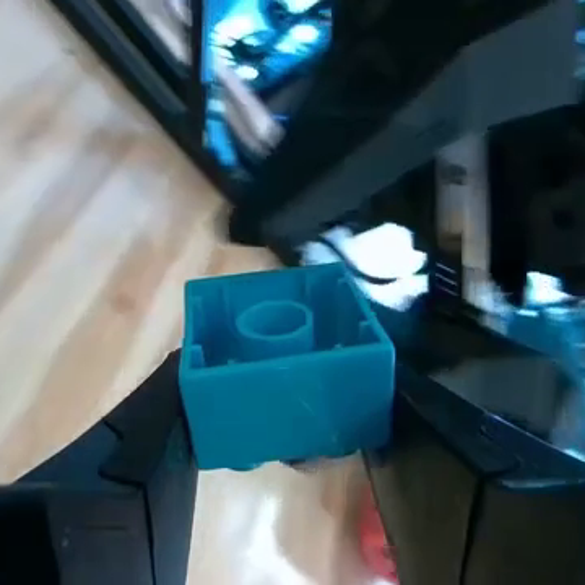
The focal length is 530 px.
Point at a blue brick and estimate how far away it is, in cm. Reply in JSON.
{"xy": [270, 364], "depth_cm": 8.0}
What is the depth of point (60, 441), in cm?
32.2
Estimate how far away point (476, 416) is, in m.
0.075
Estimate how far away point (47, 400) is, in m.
0.324
